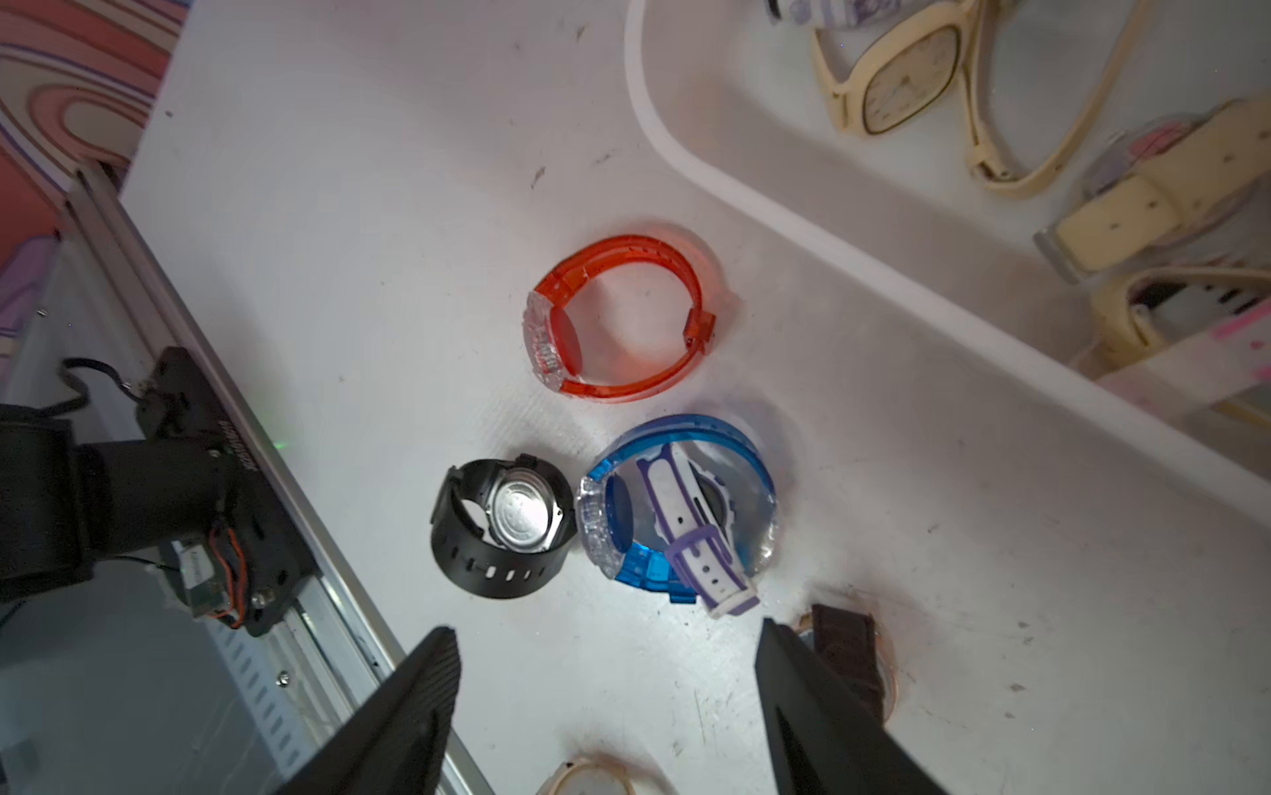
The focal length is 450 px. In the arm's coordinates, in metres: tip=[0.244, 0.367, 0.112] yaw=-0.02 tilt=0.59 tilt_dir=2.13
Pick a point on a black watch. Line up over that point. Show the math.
Black watch: at (506, 528)
Where the gripper would land: (676, 566)
Gap right in the image ≈ -0.082 m
Gap up in the image ≈ -0.002 m
Image right, in the arm's axes = (cos(yaw), sin(yaw)) = (cos(-0.02), sin(-0.02)) = (1.000, -0.020)
Image up, in the arm's axes = (-sin(yaw), cos(yaw)) = (0.020, 1.000)
Move = gap right · image right + gap up · image up = -0.082 · (1.000, -0.020) + (-0.002) · (0.020, 1.000) = (-0.082, 0.000) m
Goal = tip + move = (0.244, 0.367) + (-0.082, 0.000) = (0.162, 0.367) m
Distance to move = √((-0.082)² + 0.000²) = 0.082 m
Lined up before moving (within 0.02 m)? 0.082 ≥ 0.02, so no
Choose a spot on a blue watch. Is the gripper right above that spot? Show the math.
Blue watch: at (640, 562)
Where the gripper would land: (676, 566)
Gap right in the image ≈ -0.020 m
Gap up in the image ≈ -0.007 m
Image right, in the arm's axes = (cos(yaw), sin(yaw)) = (cos(-0.02), sin(-0.02)) = (1.000, -0.020)
Image up, in the arm's axes = (-sin(yaw), cos(yaw)) = (0.020, 1.000)
Move = gap right · image right + gap up · image up = -0.020 · (1.000, -0.020) + (-0.007) · (0.020, 1.000) = (-0.020, -0.007) m
Goal = tip + move = (0.244, 0.367) + (-0.020, -0.007) = (0.224, 0.360) m
Distance to move = √((-0.020)² + (-0.007)²) = 0.021 m
Lined up (within 0.02 m)? 0.021 ≥ 0.02, so no
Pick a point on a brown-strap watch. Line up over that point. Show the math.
Brown-strap watch: at (845, 640)
Where the gripper would land: (676, 566)
Gap right in the image ≈ 0.052 m
Gap up in the image ≈ -0.024 m
Image right, in the arm's axes = (cos(yaw), sin(yaw)) = (cos(-0.02), sin(-0.02)) = (1.000, -0.020)
Image up, in the arm's axes = (-sin(yaw), cos(yaw)) = (0.020, 1.000)
Move = gap right · image right + gap up · image up = 0.052 · (1.000, -0.020) + (-0.024) · (0.020, 1.000) = (0.052, -0.025) m
Goal = tip + move = (0.244, 0.367) + (0.052, -0.025) = (0.296, 0.342) m
Distance to move = √(0.052² + (-0.025)²) = 0.058 m
Lined up before moving (within 0.02 m)? 0.058 ≥ 0.02, so no
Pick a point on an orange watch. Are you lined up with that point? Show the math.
Orange watch: at (549, 338)
Where the gripper would land: (676, 566)
Gap right in the image ≈ -0.054 m
Gap up in the image ≈ 0.074 m
Image right, in the arm's axes = (cos(yaw), sin(yaw)) = (cos(-0.02), sin(-0.02)) = (1.000, -0.020)
Image up, in the arm's axes = (-sin(yaw), cos(yaw)) = (0.020, 1.000)
Move = gap right · image right + gap up · image up = -0.054 · (1.000, -0.020) + 0.074 · (0.020, 1.000) = (-0.053, 0.075) m
Goal = tip + move = (0.244, 0.367) + (-0.053, 0.075) = (0.191, 0.442) m
Distance to move = √((-0.053)² + 0.075²) = 0.092 m
Lined up (within 0.02 m)? 0.092 ≥ 0.02, so no
